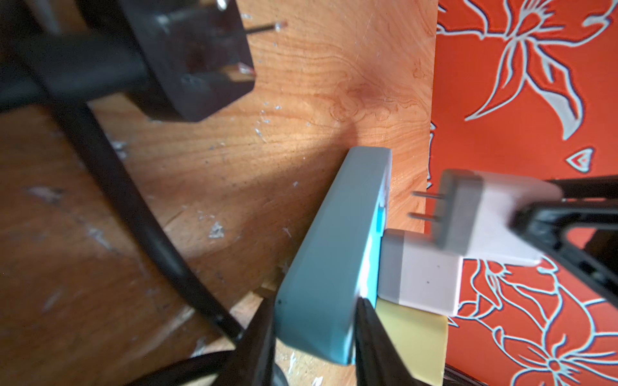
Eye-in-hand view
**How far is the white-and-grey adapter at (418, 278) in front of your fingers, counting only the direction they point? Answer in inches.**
1.5 in

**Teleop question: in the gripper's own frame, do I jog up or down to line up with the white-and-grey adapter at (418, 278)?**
down

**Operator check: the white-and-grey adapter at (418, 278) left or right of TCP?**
right

